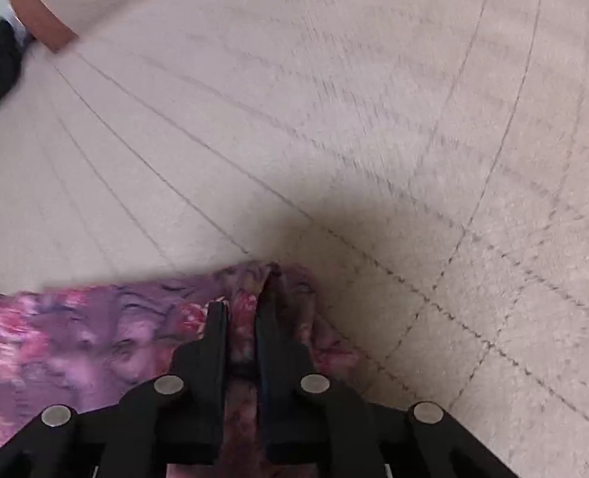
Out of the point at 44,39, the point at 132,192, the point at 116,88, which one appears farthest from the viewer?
the point at 44,39

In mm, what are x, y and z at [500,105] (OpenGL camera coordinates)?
(104, 63, -151)

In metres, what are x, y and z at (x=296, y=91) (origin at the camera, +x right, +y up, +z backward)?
(0.003, 0.085, -0.200)

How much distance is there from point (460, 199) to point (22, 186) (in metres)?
0.39

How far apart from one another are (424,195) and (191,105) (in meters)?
0.17

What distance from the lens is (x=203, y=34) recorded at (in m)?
0.26

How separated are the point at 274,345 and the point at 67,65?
481 millimetres

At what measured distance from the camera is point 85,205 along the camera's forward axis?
24.2 cm

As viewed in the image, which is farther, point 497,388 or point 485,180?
point 485,180

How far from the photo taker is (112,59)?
12.34 inches

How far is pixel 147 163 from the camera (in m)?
0.23

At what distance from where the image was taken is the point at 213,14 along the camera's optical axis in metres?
0.27

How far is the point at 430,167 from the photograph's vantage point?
0.16m

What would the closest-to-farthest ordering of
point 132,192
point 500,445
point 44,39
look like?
point 500,445 < point 132,192 < point 44,39

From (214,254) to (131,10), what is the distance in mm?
370

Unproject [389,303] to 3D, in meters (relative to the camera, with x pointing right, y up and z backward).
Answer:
(0.040, -0.027, -0.147)

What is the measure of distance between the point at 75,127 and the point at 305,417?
0.34m

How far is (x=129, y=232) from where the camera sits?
215 mm

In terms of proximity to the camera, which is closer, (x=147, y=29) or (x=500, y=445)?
(x=500, y=445)

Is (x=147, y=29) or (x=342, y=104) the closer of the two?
(x=342, y=104)

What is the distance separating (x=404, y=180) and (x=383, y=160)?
0.01 m

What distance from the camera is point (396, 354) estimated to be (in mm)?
139

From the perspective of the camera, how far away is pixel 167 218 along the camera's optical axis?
206mm
